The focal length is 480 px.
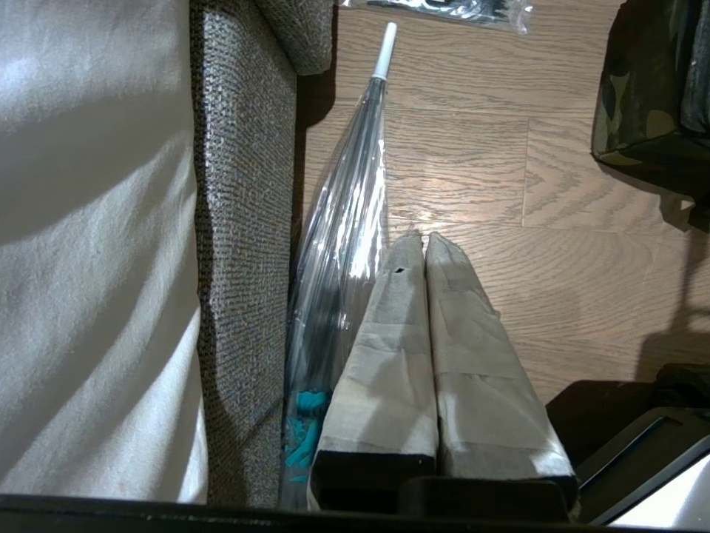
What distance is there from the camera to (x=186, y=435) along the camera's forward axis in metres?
0.235

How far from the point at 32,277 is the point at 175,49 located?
0.134m

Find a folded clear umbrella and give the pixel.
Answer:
(340, 229)

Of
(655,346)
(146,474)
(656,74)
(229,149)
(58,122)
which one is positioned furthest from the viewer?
(655,346)

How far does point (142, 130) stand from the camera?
0.198 metres

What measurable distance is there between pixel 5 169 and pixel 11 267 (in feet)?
0.085

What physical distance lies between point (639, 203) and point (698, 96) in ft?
0.641

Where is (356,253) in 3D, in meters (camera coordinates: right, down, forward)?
(0.002, -0.014, 0.530)

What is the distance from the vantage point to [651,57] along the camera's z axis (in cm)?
44.2

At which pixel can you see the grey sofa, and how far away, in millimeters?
[240, 243], 306 millimeters

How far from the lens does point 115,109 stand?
17.7 cm

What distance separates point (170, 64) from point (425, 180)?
393 mm

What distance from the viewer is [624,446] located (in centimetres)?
37.1

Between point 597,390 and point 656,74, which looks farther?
point 597,390

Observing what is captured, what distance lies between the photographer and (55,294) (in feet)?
0.486

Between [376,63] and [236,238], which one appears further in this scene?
[376,63]

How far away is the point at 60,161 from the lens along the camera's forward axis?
150mm

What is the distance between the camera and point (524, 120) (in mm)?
561

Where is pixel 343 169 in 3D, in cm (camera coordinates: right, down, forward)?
(-1.3, -11.1, 55.4)
